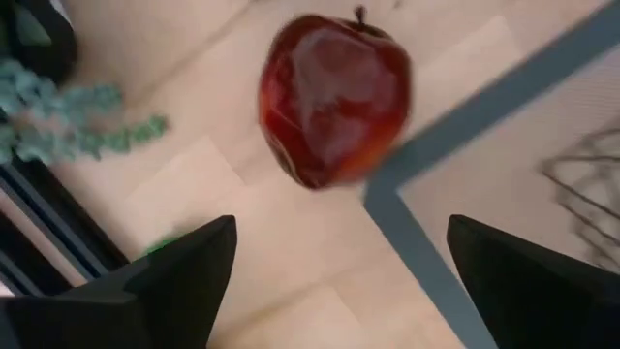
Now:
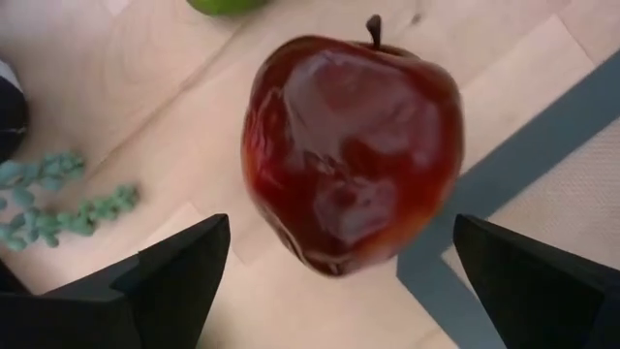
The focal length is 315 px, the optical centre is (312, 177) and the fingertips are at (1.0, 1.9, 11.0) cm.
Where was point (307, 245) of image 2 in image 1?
[300, 165]
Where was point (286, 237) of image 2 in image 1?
[284, 161]
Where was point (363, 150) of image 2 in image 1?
[341, 101]
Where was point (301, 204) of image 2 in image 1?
[299, 134]
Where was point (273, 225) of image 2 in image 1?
[276, 151]
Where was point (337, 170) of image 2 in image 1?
[325, 112]
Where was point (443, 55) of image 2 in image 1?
[413, 36]
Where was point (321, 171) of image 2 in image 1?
[314, 112]
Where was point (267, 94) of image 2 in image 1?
[281, 54]
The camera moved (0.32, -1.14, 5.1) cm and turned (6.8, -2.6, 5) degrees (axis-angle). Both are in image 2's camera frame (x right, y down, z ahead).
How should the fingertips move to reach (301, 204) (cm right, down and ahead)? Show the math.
Same point in image 1: (299, 134)
Lens distortion: small
Without the rotation = (299, 134) rotated by (-6.8, 2.6, -5) degrees = (311, 172)
Shift in y = 172 - 204 = -32 px
Pixels from centre = 172 - 177 = -5 px
Depth = (focal length × move down - pixels from centre × move ahead) / shift = (315 × (-1.14) - (-5) × 5.1) / (-32) = (-359.1 - (-25.5)) / (-32) = -333.6 / (-32) = 10.4 cm
Right of the camera = (x - centre x) × depth / focal length = (301 - 312) × 10.4 / 315 = -0.4 cm
Down from the camera = (y - centre y) × depth / focal length = (204 - 177) × 10.4 / 315 = 0.9 cm
From the fingertips = (right, down, depth) - fingertips = (-0.4, 0.9, 10.4) - (1.0, 1.9, 11.0) = (-1.4, -1.0, -0.6) cm
Between the fingers? maybe
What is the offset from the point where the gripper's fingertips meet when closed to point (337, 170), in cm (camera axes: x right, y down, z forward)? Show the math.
Same point in image 1: (325, 112)
Lens distortion: small
Without the rotation = (325, 112) rotated by (-6.8, 2.6, -5) degrees = (335, 149)
Shift in y = 149 - 170 = -21 px
Pixels from centre = 149 - 177 = -28 px
Depth = (focal length × move down - pixels from centre × move ahead) / shift = (315 × (-1.14) - (-28) × 5.1) / (-21) = (-359.1 - (-142.8)) / (-21) = -216.3 / (-21) = 10.3 cm
Right of the camera = (x - centre x) × depth / focal length = (337 - 312) × 10.3 / 315 = 0.8 cm
Down from the camera = (y - centre y) × depth / focal length = (170 - 177) × 10.3 / 315 = -0.2 cm
From the fingertips = (right, down, depth) - fingertips = (0.8, -0.2, 10.3) - (1.0, 1.9, 11.0) = (-0.2, -2.1, -0.7) cm
Between the fingers? no
